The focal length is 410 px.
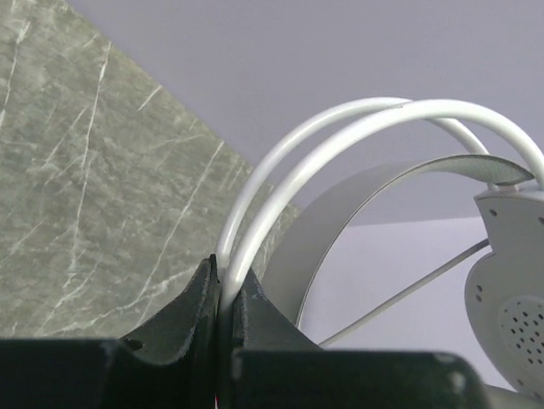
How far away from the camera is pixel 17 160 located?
16.51 inches

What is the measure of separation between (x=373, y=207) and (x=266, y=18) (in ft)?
1.63

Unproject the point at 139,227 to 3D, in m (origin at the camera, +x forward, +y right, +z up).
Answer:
(0.544, -0.180, -0.031)

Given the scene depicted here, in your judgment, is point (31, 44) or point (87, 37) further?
point (87, 37)

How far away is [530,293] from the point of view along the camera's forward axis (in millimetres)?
206

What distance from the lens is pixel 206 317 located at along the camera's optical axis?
3.47 inches

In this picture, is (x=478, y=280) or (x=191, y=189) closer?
(x=478, y=280)

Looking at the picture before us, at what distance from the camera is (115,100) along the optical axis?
21.03 inches

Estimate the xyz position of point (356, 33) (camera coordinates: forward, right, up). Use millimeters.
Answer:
(481, 96, 195)

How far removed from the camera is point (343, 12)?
0.46m

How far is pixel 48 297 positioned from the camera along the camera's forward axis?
1.413 feet

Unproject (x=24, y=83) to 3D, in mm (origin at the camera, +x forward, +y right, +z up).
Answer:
(435, -272, 133)

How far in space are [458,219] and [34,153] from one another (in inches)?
29.86

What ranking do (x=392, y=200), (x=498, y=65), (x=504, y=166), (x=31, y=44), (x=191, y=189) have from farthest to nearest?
(x=392, y=200)
(x=191, y=189)
(x=498, y=65)
(x=31, y=44)
(x=504, y=166)

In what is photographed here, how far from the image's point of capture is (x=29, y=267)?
0.42 meters

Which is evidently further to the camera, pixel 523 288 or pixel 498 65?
pixel 498 65

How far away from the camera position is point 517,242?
203 millimetres

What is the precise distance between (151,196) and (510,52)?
0.47m

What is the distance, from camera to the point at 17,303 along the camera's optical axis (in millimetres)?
402

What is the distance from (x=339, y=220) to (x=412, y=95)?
1.479ft

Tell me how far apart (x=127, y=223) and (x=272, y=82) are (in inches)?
10.82

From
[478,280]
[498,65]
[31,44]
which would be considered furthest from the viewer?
[498,65]

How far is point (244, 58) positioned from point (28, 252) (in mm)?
352
